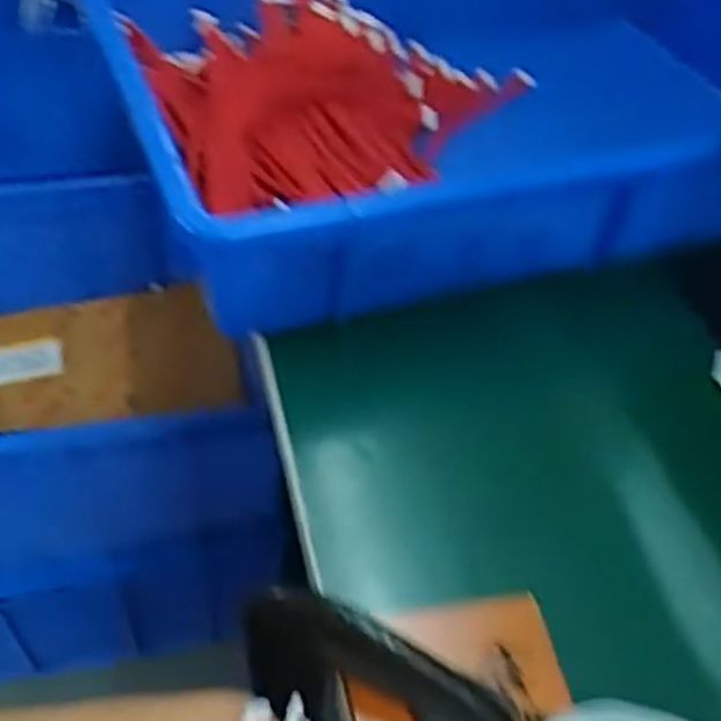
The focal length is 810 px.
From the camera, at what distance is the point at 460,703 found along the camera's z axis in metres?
0.248

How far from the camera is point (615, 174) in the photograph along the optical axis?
383 millimetres

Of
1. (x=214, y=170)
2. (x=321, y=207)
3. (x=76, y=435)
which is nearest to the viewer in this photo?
(x=321, y=207)

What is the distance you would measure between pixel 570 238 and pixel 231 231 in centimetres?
18.0

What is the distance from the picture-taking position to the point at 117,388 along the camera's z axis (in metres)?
0.920

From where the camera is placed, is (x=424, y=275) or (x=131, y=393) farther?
(x=131, y=393)

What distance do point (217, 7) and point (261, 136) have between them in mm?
153

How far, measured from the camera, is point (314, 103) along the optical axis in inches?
17.65

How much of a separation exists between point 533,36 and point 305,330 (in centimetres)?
33.3

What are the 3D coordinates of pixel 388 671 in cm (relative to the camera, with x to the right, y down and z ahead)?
(0.9, 9.9, 25.3)

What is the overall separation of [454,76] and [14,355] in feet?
2.033

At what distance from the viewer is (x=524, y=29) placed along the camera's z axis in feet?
1.954

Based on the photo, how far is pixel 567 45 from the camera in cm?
61.6

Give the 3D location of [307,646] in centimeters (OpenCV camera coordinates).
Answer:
(-1.8, 9.5, 26.4)

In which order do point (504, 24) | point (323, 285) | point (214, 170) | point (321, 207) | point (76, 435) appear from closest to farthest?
1. point (321, 207)
2. point (323, 285)
3. point (214, 170)
4. point (504, 24)
5. point (76, 435)

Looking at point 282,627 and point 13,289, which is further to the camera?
point 13,289

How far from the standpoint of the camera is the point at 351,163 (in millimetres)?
448

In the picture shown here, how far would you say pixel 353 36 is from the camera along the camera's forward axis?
0.491 meters

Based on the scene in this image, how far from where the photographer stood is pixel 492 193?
0.363 metres

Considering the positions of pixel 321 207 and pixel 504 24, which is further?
pixel 504 24

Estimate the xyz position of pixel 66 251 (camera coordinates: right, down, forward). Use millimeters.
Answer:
(-345, -127, 955)

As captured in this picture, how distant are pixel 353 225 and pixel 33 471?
1.658ft

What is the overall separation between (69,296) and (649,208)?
2.428ft
